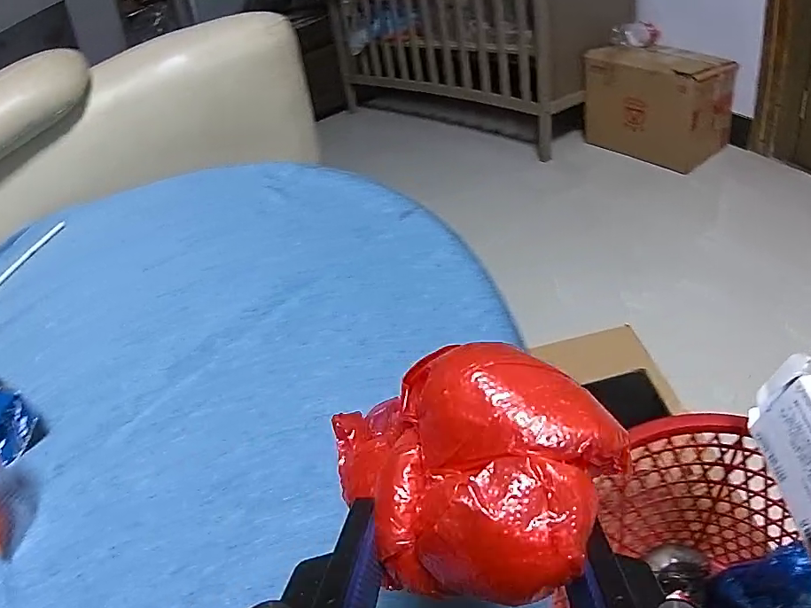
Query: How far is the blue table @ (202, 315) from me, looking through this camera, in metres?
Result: 0.386 metres
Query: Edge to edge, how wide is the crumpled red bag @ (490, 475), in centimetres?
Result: 5.2 centimetres
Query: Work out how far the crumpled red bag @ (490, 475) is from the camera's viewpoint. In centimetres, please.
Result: 9.8 centimetres
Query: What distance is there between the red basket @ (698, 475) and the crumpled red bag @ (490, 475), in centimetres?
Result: 31.1 centimetres
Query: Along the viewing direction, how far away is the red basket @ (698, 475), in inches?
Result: 14.1 inches
